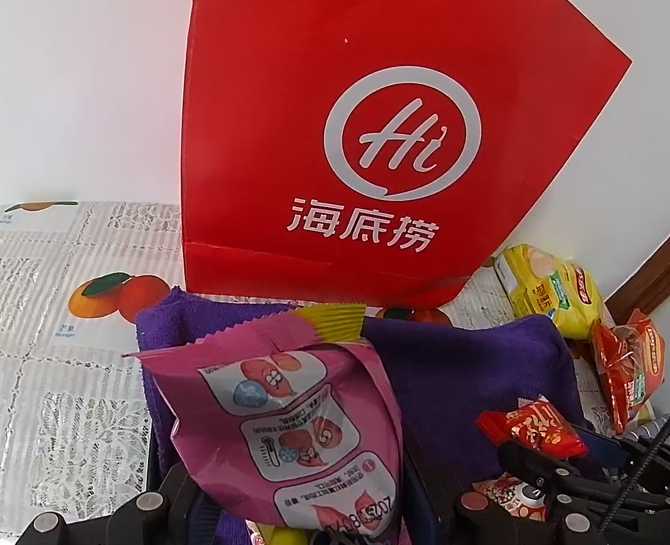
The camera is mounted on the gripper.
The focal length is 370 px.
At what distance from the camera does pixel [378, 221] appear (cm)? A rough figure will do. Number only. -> 22
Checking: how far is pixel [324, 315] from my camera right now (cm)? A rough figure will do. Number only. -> 12
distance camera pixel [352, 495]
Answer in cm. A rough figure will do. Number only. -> 7
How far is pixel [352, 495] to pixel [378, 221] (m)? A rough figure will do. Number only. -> 0.17
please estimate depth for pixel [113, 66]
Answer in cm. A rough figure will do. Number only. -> 21
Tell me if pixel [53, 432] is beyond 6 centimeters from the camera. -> Yep.
